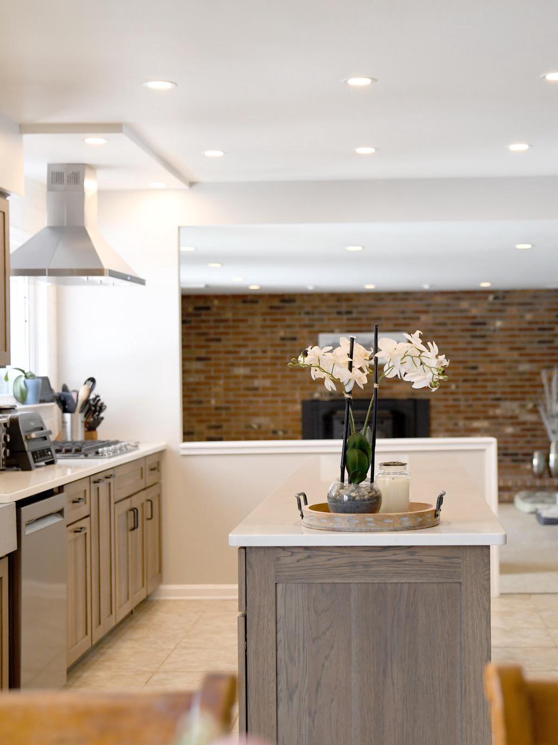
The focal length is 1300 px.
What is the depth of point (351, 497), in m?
3.492
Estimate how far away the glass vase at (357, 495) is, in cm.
355.0
